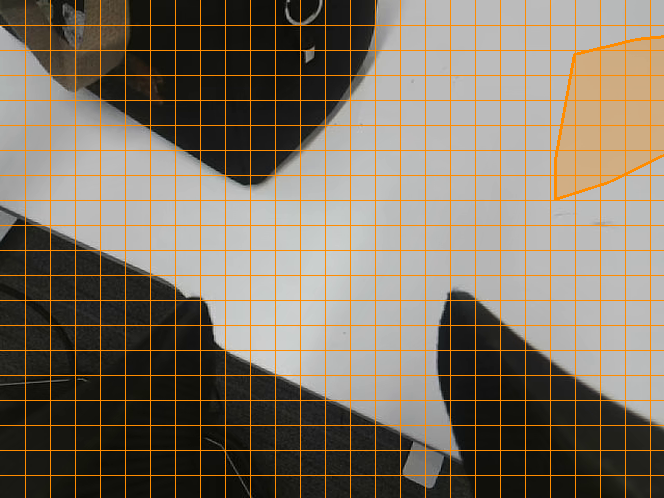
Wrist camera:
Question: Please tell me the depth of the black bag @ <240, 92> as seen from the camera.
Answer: About 319 millimetres from the camera.

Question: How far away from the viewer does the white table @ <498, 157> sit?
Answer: The white table @ <498, 157> sits about 395 millimetres away.

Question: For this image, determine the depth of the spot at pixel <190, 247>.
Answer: 360 millimetres, roughly.

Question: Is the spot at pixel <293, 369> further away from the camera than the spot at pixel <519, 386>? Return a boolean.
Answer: True

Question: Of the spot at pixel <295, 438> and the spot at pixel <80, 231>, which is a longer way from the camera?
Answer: The spot at pixel <295, 438> is deeper.

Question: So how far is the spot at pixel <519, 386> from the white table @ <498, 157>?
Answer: My estimate is 340 millimetres.

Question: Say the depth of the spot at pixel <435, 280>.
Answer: Looks like 357 millimetres.

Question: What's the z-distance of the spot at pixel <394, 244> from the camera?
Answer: Somewhere near 366 millimetres.

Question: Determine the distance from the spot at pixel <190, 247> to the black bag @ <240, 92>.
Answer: roughly 115 millimetres

